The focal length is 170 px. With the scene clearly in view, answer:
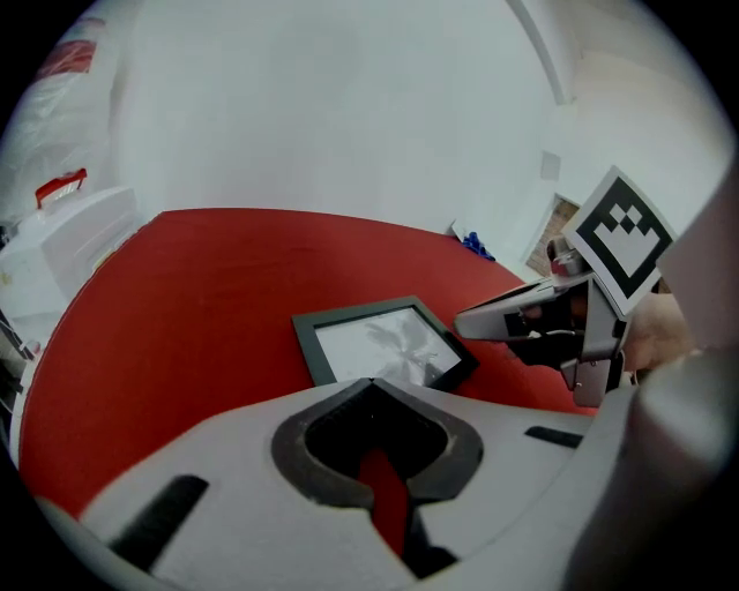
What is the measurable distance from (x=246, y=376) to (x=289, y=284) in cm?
11.5

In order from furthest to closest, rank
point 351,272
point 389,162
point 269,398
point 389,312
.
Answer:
point 389,162
point 351,272
point 389,312
point 269,398

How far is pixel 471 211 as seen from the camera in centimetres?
75.7

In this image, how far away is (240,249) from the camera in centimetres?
21.9

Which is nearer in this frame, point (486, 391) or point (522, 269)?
point (486, 391)

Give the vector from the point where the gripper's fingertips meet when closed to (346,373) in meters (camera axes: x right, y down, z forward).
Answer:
(-0.024, 0.003, 0.010)

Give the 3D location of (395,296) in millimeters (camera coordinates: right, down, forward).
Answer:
(36, 0, 237)

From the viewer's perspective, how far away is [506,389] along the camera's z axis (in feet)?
0.489

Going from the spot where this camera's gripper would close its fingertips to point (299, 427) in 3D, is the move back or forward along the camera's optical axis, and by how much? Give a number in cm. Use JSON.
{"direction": "back", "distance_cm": 5.4}

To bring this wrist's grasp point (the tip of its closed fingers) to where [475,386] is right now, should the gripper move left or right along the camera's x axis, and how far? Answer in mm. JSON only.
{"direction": "right", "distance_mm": 96}

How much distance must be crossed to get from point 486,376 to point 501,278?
20.17 inches

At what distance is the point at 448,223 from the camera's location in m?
0.739

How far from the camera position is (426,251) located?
1.517 ft

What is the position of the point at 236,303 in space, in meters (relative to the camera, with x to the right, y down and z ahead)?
(-0.131, 0.007, 0.148)

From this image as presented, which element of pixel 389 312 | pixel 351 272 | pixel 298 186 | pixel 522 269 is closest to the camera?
pixel 389 312

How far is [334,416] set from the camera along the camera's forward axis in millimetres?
71

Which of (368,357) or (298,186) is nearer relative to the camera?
(368,357)

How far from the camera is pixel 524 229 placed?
3.527 feet

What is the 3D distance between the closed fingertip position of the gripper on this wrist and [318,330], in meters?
0.066

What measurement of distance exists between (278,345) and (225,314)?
63 mm

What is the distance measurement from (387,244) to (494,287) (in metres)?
0.311

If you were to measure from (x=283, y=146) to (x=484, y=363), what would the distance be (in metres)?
0.576

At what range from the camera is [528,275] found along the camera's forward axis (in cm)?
86.2

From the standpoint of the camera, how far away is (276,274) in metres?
0.201

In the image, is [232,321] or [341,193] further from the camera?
[341,193]

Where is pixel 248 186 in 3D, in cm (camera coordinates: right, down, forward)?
(-29.9, -27.1, 33.9)

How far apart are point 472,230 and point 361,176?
27.84 inches
